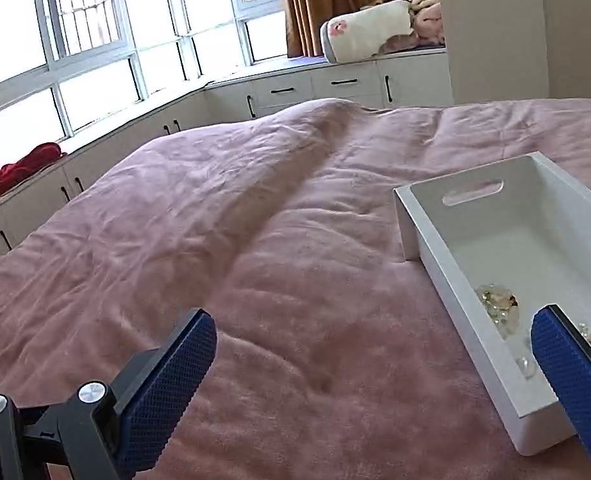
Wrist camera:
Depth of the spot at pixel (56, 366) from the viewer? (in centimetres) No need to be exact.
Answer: 39 centimetres
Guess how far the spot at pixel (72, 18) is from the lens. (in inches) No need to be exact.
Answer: 76 inches
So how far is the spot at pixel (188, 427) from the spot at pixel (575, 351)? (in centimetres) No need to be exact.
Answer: 32 centimetres
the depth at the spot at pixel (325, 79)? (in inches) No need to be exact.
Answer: 72 inches
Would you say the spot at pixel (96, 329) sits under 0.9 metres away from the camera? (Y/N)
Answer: Y
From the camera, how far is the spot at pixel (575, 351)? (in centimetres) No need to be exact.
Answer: 7 centimetres
